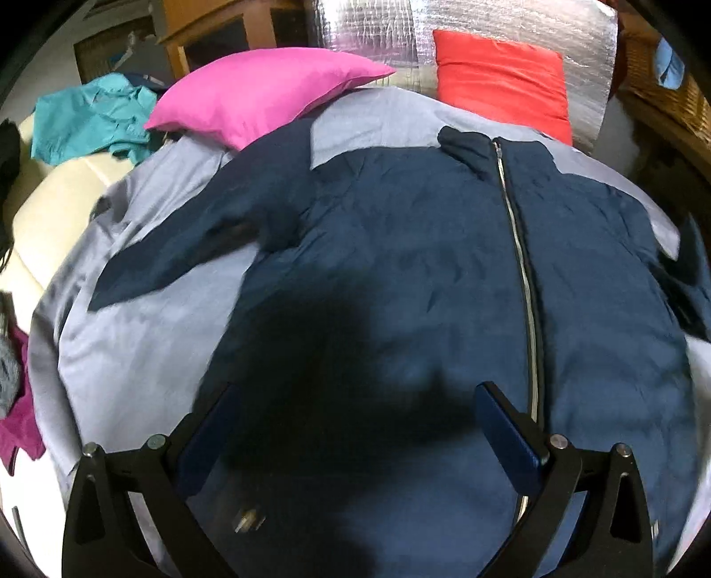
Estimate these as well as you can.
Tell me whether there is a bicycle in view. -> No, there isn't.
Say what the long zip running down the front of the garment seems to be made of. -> The zip seems to be made of metal.
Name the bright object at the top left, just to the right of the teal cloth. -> A pink pillow.
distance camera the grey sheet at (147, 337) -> 21.4 centimeters
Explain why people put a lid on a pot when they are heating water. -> A lid keeps the heat in, so the water boils sooner.
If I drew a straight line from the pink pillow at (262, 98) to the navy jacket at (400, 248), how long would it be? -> 32.3 centimeters
